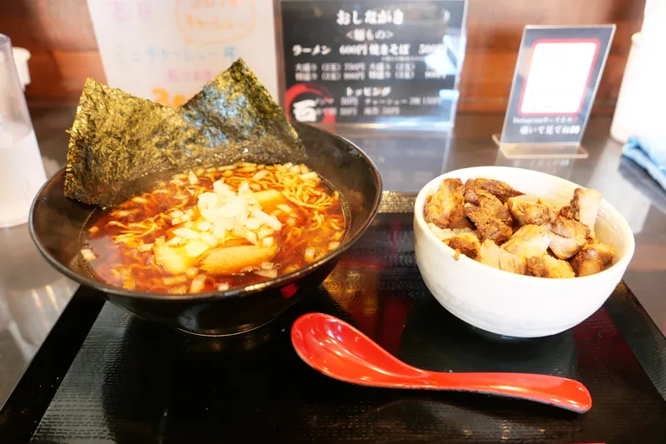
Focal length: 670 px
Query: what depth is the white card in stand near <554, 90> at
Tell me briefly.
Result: The depth is 57.4 centimetres.
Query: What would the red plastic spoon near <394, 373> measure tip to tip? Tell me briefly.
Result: around 17.8 centimetres
